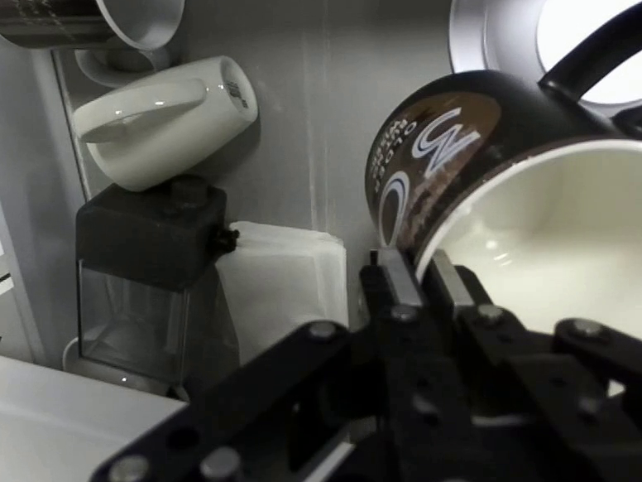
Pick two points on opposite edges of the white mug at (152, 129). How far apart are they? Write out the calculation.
Actual span ~ 11.6 cm
Endpoints: (92, 157), (251, 85)
Span in pixels = sqrt((251 - 92)**2 + (157 - 85)**2) = 175 px
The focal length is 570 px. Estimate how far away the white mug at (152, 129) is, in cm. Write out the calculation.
Distance = focal length * actual span / span in pixels = 570 * 11.6 / 175 = 37.8 cm
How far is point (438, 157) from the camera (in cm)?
16.8
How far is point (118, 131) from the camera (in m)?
0.36
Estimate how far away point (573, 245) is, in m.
0.21
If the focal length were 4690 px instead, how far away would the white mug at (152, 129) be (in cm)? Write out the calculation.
Distance = focal length * actual span / span in pixels = 4690 * 11.6 / 175 = 310.9 cm
